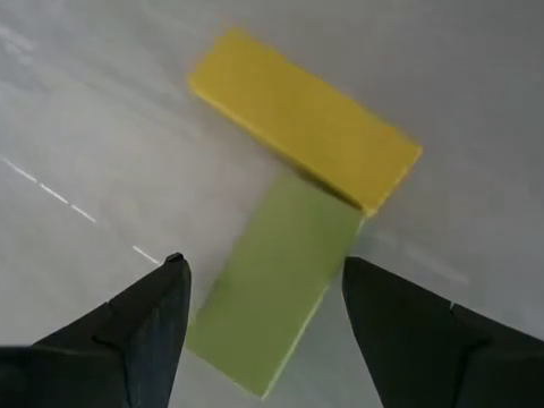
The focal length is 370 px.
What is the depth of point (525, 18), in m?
0.125
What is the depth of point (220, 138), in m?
0.142
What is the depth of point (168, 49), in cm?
15.3
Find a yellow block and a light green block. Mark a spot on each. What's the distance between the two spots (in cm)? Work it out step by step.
Yellow block: at (298, 115), depth ≈ 12.4 cm
Light green block: at (291, 249), depth ≈ 12.0 cm
Gap across the image ≈ 4.5 cm
Depth gap = 12.4 - 12.0 = 0.4 cm
Total distance = sqrt(gap across the image^2 + depth gap^2) = sqrt(4.5^2 + 0.4^2) = 4.5 cm
